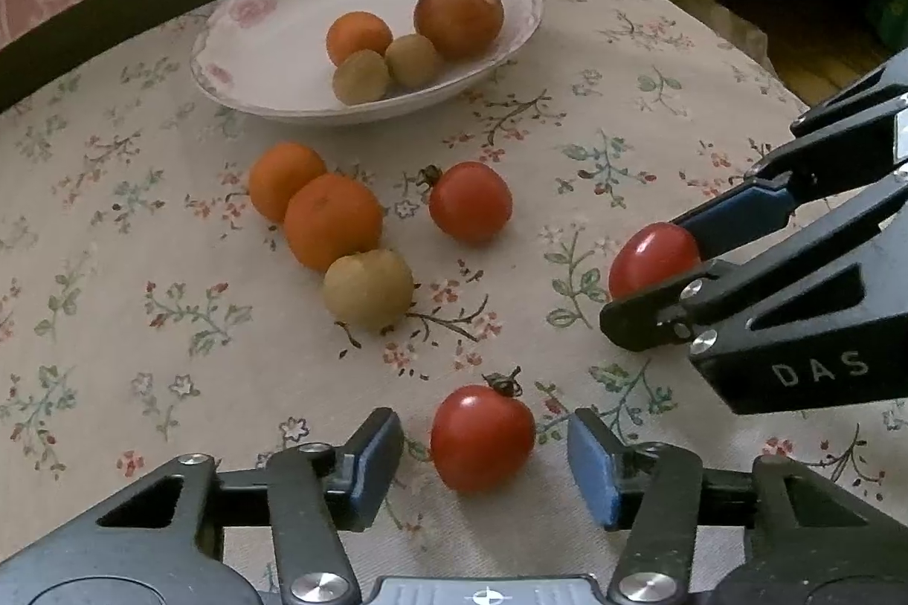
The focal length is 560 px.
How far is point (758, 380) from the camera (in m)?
0.100
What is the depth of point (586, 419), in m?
0.132
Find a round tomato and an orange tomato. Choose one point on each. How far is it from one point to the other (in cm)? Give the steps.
Round tomato: pixel (659, 250), depth ≈ 17.2 cm
Orange tomato: pixel (333, 217), depth ≈ 18.5 cm
Offset across the image ≈ 10.9 cm
Depth offset = 18.5 - 17.2 = 1.3 cm
Total distance = sqrt(offset across the image^2 + depth offset^2) = sqrt(10.9^2 + 1.3^2) = 11.0 cm
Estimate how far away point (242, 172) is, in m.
0.233
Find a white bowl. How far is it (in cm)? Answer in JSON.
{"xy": [259, 56], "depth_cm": 26.6}
